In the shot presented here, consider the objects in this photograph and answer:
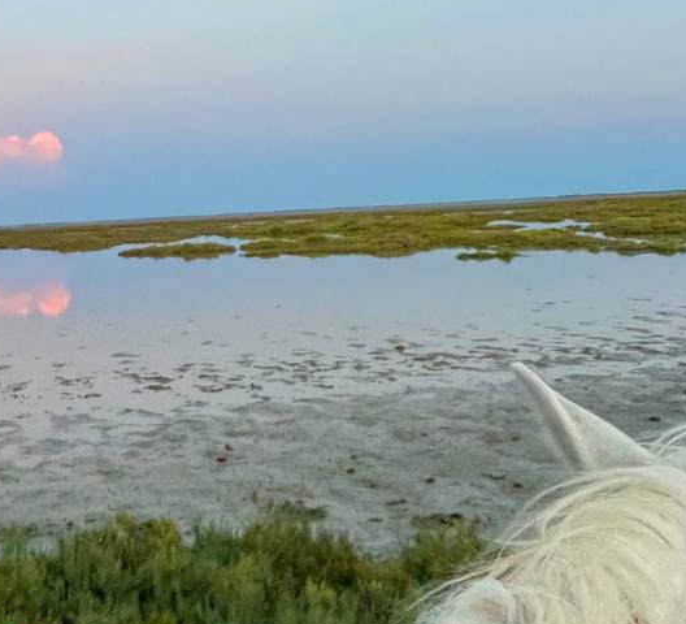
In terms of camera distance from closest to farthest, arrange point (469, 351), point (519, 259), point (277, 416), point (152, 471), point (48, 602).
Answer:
point (48, 602) < point (152, 471) < point (277, 416) < point (469, 351) < point (519, 259)

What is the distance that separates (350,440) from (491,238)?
34.5m

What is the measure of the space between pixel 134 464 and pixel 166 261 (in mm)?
29151

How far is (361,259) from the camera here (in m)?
34.0

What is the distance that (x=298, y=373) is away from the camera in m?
12.4

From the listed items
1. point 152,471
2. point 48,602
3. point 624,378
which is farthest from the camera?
point 624,378

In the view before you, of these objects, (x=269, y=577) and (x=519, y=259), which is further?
(x=519, y=259)

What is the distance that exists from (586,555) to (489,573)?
178 mm

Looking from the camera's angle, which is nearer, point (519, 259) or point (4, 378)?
point (4, 378)

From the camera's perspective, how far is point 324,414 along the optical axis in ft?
32.9

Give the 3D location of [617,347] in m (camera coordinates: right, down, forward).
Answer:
(4.25, 0.63, 14.00)

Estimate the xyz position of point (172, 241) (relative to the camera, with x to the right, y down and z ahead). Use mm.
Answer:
(-11711, -4718, 57935)

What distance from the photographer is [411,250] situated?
37506mm

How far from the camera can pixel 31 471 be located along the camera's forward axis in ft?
24.9

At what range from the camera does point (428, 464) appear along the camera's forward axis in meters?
8.07

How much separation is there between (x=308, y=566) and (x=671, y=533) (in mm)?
3745

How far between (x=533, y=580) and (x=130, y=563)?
383 cm

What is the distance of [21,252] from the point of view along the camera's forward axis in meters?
53.1

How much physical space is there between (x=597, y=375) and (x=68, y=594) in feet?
30.1

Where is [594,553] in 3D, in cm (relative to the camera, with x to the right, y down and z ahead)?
(33, 32, 114)

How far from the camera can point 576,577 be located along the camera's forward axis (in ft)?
3.56

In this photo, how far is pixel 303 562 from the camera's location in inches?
187

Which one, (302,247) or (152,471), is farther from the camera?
(302,247)
